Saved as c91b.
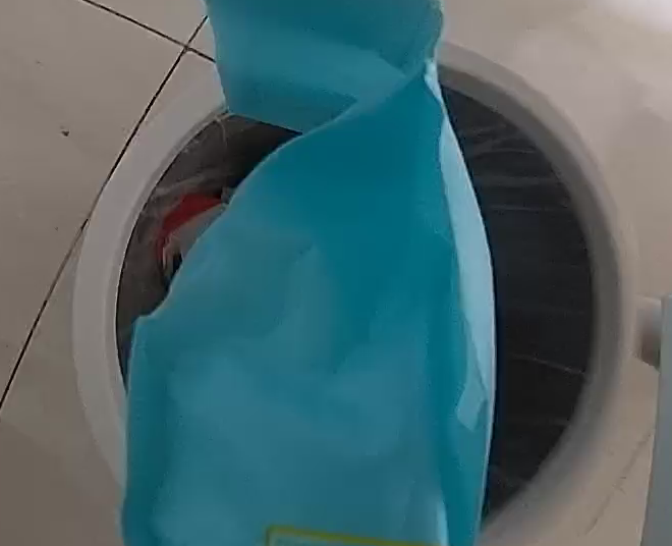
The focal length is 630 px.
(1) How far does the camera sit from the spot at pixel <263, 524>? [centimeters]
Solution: 6.8
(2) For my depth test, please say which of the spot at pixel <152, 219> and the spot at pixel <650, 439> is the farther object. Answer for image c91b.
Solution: spot at pixel <650, 439>
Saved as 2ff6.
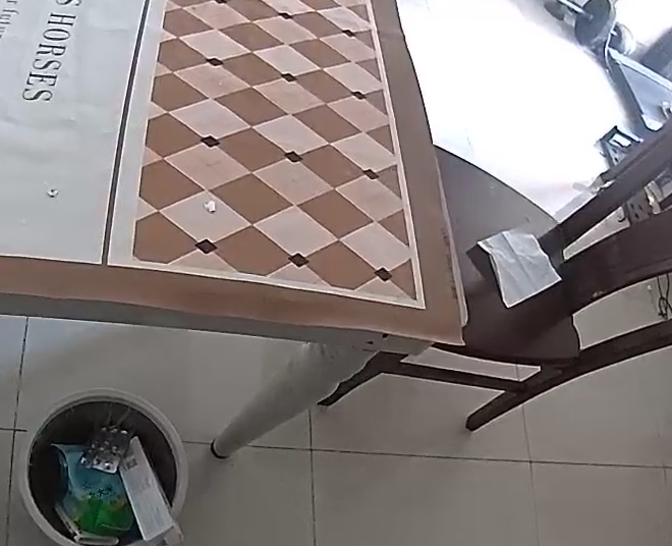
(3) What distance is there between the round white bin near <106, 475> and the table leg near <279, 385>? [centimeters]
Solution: 28.8
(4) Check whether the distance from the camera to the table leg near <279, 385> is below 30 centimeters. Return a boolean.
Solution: false
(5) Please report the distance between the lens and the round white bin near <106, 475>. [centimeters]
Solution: 81.9
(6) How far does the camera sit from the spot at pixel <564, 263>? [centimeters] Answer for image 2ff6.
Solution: 119.1
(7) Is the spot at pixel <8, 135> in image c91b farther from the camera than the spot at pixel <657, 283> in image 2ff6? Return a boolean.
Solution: false
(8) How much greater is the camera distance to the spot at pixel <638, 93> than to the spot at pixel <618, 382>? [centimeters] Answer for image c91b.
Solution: 29.1
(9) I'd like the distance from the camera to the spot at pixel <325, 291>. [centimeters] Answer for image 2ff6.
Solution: 53.2
